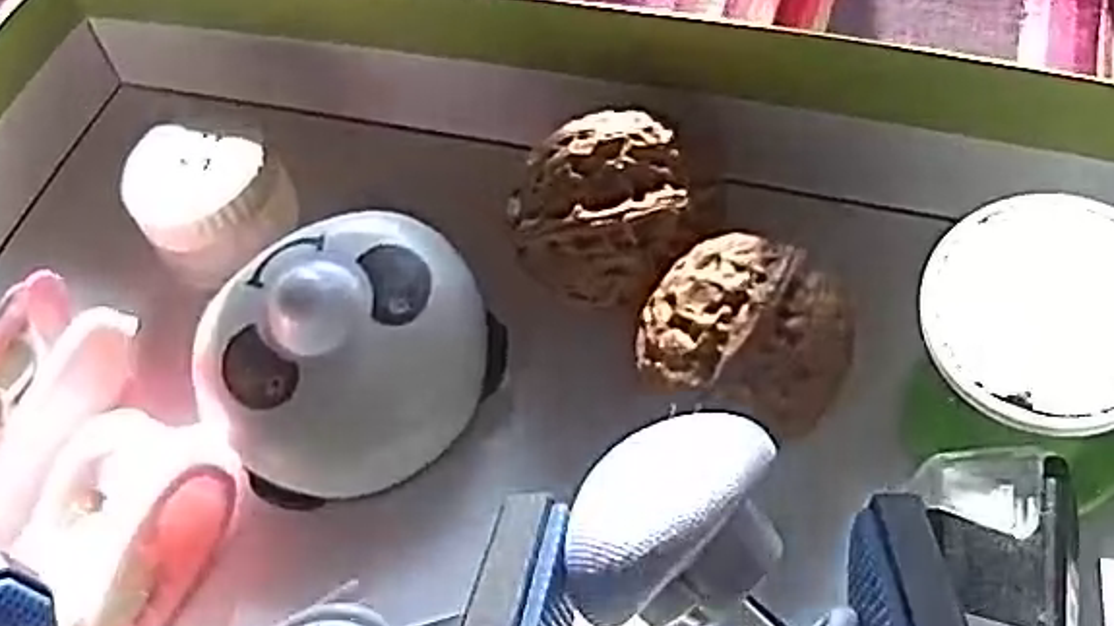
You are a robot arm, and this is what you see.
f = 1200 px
<question>Moving leftward in the image from the panda-faced dome, is the gripper heading toward or away from the grey mushroom-shaped knob?</question>
<answer>away from</answer>
<question>A card covers exactly one half of the image, right or left. Which half must it be if the panda-faced dome is hidden?</question>
<answer>left</answer>
<question>Which side border of the image, left or right, has more space between it and the green coaster at (1058, 318)?</question>
<answer>left</answer>
<question>Going by the picture, should the green coaster at (1058, 318) be shifted left or right to make it less off-centre?</question>
<answer>left</answer>
